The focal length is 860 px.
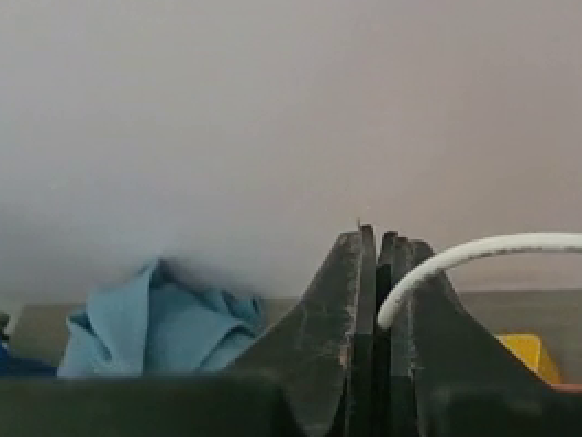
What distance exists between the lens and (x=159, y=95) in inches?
19.34

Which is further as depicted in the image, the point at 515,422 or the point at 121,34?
the point at 121,34

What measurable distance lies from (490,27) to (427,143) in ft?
0.333

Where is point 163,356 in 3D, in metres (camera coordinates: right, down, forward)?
(-0.085, 0.093, 0.610)

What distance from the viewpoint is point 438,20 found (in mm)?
383

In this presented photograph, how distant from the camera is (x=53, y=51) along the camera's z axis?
48.1 cm

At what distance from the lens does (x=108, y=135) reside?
0.543 m

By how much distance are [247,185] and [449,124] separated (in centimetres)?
15.8

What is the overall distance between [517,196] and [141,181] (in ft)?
0.810

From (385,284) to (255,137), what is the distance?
39.3 cm

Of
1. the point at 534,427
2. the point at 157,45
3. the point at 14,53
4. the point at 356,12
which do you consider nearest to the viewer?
the point at 534,427

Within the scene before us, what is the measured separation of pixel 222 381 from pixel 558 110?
408 millimetres

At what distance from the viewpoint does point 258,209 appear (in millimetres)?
579

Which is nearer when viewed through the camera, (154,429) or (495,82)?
(154,429)

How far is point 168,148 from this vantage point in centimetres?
53.9

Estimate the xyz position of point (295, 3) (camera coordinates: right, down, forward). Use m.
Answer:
(0.002, -0.100, 0.398)

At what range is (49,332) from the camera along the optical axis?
79.9 cm

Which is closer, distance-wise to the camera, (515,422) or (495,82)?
(515,422)

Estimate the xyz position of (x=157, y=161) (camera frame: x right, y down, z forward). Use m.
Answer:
(-0.083, -0.037, 0.556)

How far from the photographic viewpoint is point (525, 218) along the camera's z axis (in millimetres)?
509

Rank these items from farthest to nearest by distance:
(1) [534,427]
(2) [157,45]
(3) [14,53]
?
(3) [14,53]
(2) [157,45]
(1) [534,427]

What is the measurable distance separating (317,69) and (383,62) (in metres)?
0.037

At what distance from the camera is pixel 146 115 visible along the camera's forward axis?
0.513 meters
